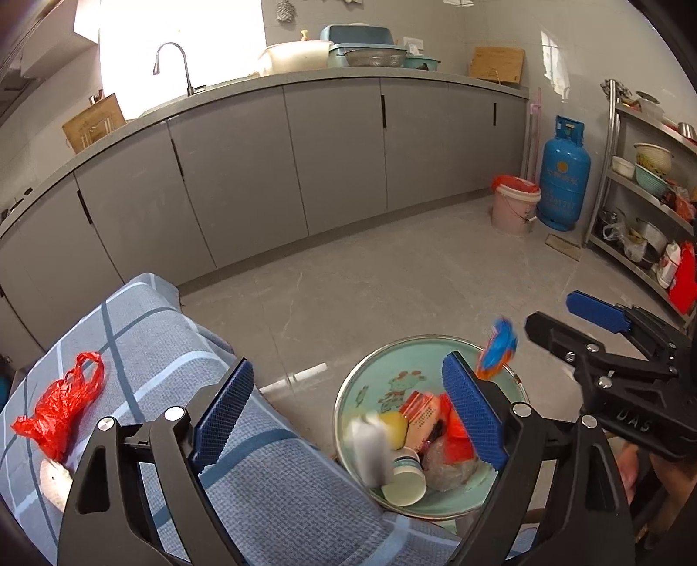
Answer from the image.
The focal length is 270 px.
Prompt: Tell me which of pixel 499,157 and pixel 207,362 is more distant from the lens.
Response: Pixel 499,157

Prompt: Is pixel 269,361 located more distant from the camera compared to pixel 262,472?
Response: Yes

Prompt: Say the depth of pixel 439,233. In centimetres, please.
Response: 124.5 centimetres

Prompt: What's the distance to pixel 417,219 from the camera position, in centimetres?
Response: 135.9 centimetres

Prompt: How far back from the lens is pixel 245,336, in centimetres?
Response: 87.4 centimetres

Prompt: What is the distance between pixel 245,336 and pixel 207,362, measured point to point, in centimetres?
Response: 71.5 centimetres

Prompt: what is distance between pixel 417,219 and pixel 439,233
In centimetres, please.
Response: 16.8 centimetres

